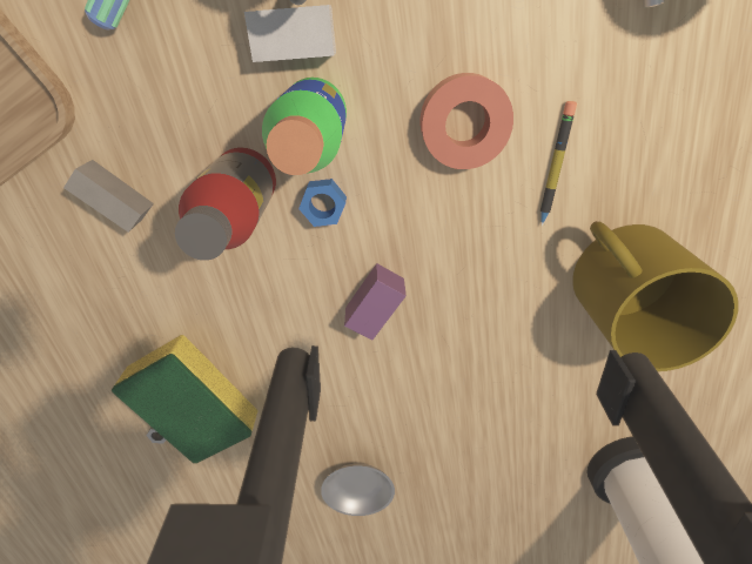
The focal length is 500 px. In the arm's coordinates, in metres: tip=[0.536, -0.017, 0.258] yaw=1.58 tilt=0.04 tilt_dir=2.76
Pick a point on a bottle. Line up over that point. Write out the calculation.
Bottle: at (304, 126)
Spot straight below the gripper: (410, 166)
Offset right in the image ≈ -0.067 m
Offset up in the image ≈ 0.053 m
Image right, in the arm's axes = (cos(yaw), sin(yaw)) = (cos(1.58), sin(1.58)) = (-0.009, 1.000)
Image up, in the arm's axes = (-sin(yaw), cos(yaw)) = (-1.000, -0.009)
Move = offset right × image right + offset up × image up = -0.067 × (-0.009, 1.000) + 0.053 × (-1.000, -0.009) = (-0.052, -0.067) m
New position = tip + move = (0.536, -0.017) + (-0.052, -0.067) = (0.484, -0.084) m
Distance to move = √((-0.052)² + (-0.067)²) = 0.085 m
Lined up already (within 0.02 m)? 0.085 ≥ 0.02, so no
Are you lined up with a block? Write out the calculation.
Block: at (375, 302)
Spot straight below the gripper: (410, 166)
Offset right in the image ≈ -0.026 m
Offset up in the image ≈ -0.106 m
Image right, in the arm's axes = (cos(yaw), sin(yaw)) = (cos(1.58), sin(1.58)) = (-0.009, 1.000)
Image up, in the arm's axes = (-sin(yaw), cos(yaw)) = (-1.000, -0.009)
Move = offset right × image right + offset up × image up = -0.026 × (-0.009, 1.000) + (-0.106) × (-1.000, -0.009) = (0.106, -0.025) m
New position = tip + move = (0.536, -0.017) + (0.106, -0.025) = (0.642, -0.042) m
Distance to move = √(0.106² + (-0.025)²) = 0.109 m
Lined up (within 0.02 m)? 0.109 ≥ 0.02, so no
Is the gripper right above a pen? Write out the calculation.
Pen: at (557, 159)
Spot straight below the gripper: (410, 166)
Offset right in the image ≈ 0.112 m
Offset up in the image ≈ 0.009 m
Image right, in the arm's axes = (cos(yaw), sin(yaw)) = (cos(1.58), sin(1.58)) = (-0.009, 1.000)
Image up, in the arm's axes = (-sin(yaw), cos(yaw)) = (-1.000, -0.009)
Move = offset right × image right + offset up × image up = 0.112 × (-0.009, 1.000) + 0.009 × (-1.000, -0.009) = (-0.010, 0.112) m
New position = tip + move = (0.536, -0.017) + (-0.010, 0.112) = (0.526, 0.095) m
Distance to move = √((-0.010)² + 0.112²) = 0.112 m
Lined up (within 0.02 m)? 0.112 ≥ 0.02, so no
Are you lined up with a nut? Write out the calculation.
Nut: at (320, 215)
Spot straight below the gripper: (410, 166)
Offset right in the image ≈ -0.071 m
Offset up in the image ≈ -0.037 m
Image right, in the arm's axes = (cos(yaw), sin(yaw)) = (cos(1.58), sin(1.58)) = (-0.009, 1.000)
Image up, in the arm's axes = (-sin(yaw), cos(yaw)) = (-1.000, -0.009)
Move = offset right × image right + offset up × image up = -0.071 × (-0.009, 1.000) + (-0.037) × (-1.000, -0.009) = (0.038, -0.071) m
New position = tip + move = (0.536, -0.017) + (0.038, -0.071) = (0.574, -0.088) m
Distance to move = √(0.038² + (-0.071)²) = 0.081 m
Lined up (within 0.02 m)? 0.081 ≥ 0.02, so no
